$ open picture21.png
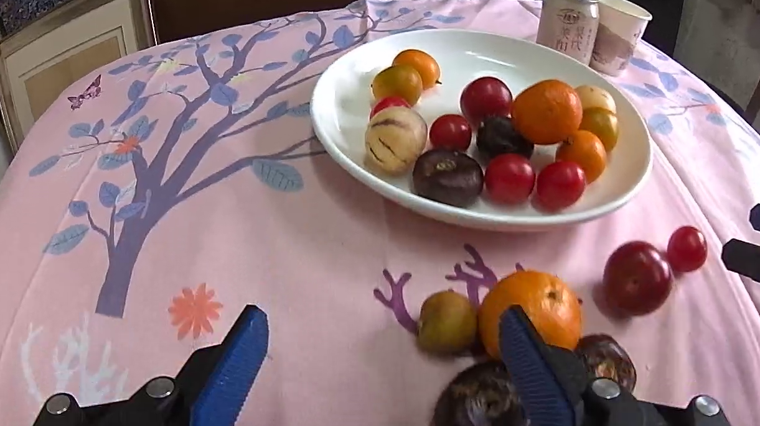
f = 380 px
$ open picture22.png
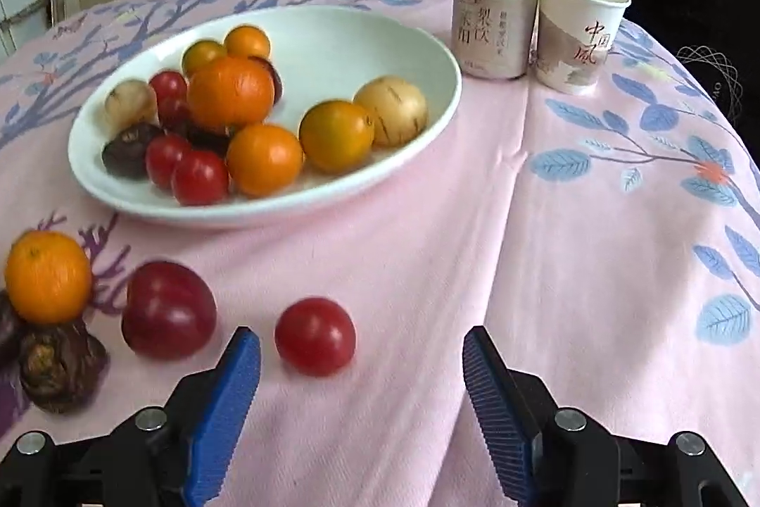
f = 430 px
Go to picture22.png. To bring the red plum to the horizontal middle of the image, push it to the right.
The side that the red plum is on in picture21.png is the right.
